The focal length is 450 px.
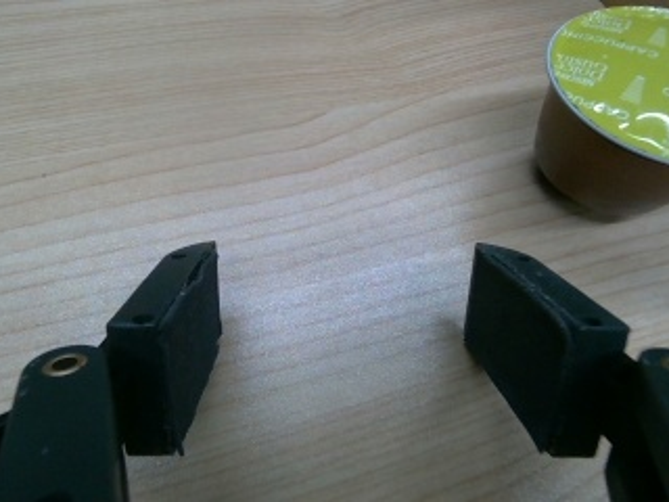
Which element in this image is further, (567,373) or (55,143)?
(55,143)

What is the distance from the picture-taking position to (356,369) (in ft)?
0.343

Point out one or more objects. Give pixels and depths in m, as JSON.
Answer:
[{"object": "lime-topped coffee capsule", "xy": [653, 99], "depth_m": 0.102}]

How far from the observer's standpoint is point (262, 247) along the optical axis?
11.9 cm

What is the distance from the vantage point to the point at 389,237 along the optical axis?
4.85 inches

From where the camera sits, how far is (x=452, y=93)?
15.4 cm

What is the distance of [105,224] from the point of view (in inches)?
4.66

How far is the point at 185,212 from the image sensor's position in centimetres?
12.2

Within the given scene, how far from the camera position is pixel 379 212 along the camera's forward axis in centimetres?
12.7

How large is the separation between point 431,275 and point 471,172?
0.038m

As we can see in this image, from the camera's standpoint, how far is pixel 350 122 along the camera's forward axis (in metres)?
0.144

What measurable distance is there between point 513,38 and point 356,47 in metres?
0.059

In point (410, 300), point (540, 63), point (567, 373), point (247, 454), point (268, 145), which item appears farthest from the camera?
point (540, 63)

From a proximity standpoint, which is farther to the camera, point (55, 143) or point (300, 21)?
point (300, 21)

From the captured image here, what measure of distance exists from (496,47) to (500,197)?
0.069 m

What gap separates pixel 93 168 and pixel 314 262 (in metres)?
0.072

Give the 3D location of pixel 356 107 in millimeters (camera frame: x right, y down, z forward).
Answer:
(7, -46, 147)

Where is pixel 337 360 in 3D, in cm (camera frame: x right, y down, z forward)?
(0.1, 2.5, 10.5)
